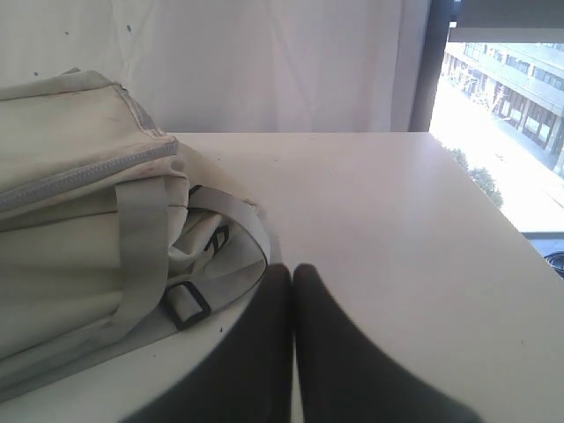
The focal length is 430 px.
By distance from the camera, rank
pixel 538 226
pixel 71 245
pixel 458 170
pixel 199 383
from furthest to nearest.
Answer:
pixel 538 226
pixel 458 170
pixel 71 245
pixel 199 383

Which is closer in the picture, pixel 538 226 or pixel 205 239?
pixel 205 239

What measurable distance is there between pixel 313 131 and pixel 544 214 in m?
1.06

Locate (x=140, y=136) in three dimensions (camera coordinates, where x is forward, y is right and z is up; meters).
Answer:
(0.379, -0.122, 0.049)

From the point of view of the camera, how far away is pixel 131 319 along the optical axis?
356 mm

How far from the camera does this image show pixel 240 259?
1.417ft

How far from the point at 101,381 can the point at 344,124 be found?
0.57 m

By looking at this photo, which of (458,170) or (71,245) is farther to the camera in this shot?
(458,170)

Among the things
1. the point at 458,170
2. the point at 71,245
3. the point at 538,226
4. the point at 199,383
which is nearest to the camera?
the point at 199,383

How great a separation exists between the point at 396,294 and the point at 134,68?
53.7 cm

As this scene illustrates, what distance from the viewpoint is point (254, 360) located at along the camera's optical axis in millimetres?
74

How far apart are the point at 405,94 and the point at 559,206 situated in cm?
97.9

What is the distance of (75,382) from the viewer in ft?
1.01

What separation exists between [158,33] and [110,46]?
7.7 centimetres

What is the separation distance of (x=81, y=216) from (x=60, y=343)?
0.323 feet

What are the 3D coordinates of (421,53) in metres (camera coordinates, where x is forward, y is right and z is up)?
(0.731, 0.235, 0.232)

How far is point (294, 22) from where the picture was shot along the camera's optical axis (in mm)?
672

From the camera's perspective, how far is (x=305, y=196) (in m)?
0.55

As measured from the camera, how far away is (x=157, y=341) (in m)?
0.34

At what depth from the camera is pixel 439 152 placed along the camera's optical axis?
27.23 inches

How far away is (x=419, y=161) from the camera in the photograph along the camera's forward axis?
2.158 ft

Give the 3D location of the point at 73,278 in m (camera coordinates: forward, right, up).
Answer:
(0.351, -0.166, -0.070)
